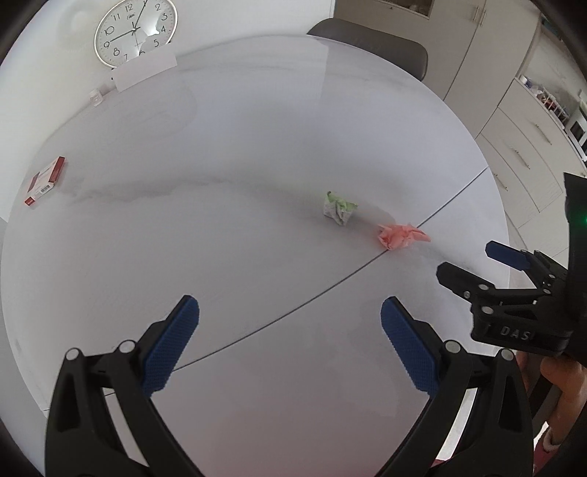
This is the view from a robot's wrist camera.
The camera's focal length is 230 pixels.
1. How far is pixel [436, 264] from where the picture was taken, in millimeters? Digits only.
235
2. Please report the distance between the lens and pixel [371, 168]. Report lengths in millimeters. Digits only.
289
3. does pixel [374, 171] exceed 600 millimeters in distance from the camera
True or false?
False.
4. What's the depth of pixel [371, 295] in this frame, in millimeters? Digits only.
218
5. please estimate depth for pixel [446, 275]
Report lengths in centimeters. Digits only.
13.6
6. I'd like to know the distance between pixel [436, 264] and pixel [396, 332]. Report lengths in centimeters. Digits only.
19.4
